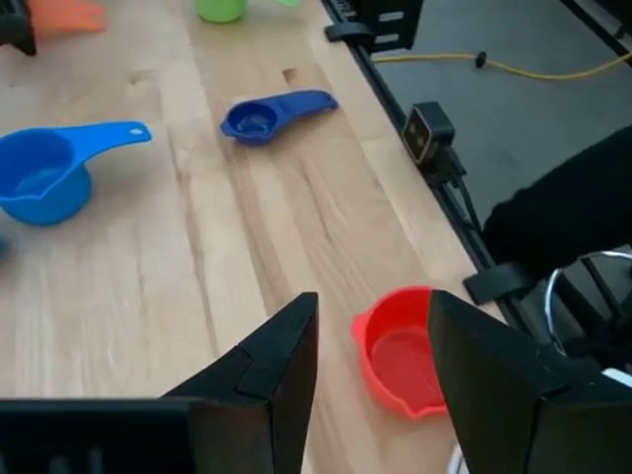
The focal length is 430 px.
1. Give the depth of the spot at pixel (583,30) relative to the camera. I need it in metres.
Around 2.010 metres.
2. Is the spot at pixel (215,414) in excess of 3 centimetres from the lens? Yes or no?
Yes.
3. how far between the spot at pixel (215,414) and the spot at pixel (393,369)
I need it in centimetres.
Around 29.6 centimetres.
